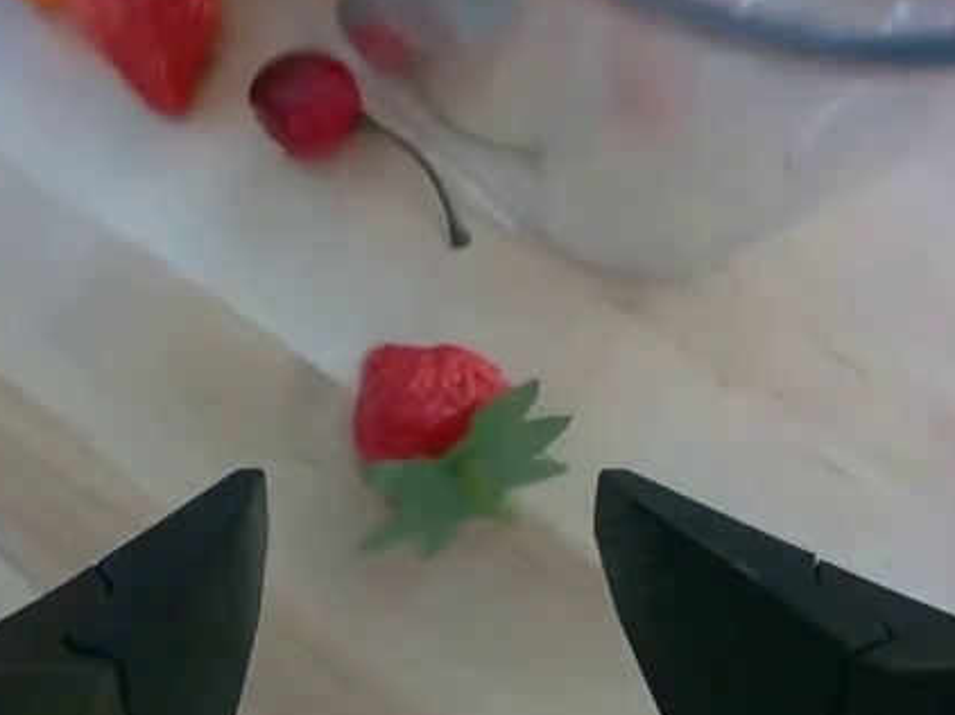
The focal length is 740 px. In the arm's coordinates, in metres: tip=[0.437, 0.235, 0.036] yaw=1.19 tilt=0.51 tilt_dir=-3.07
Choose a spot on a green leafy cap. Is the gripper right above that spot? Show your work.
Green leafy cap: at (489, 458)
Going straight down, the gripper lands at: (475, 489)
Gap right in the picture ≈ 0.002 m
Gap up in the picture ≈ 0.005 m
Picture right, in the arm's axes = (cos(yaw), sin(yaw)) = (cos(1.19), sin(1.19)) = (0.372, 0.928)
Picture up, in the arm's axes = (-sin(yaw), cos(yaw)) = (-0.928, 0.372)
Move = gap right × picture right + gap up × picture up = 0.002 × (0.372, 0.928) + 0.005 × (-0.928, 0.372) = (-0.004, 0.004) m
Goal = tip + move = (0.437, 0.235) + (-0.004, 0.004) = (0.433, 0.239) m
Length of the move = √((-0.004)² + 0.004²) = 0.006 m
Lined up (within 0.02 m)? 0.006 < 0.02, so yes
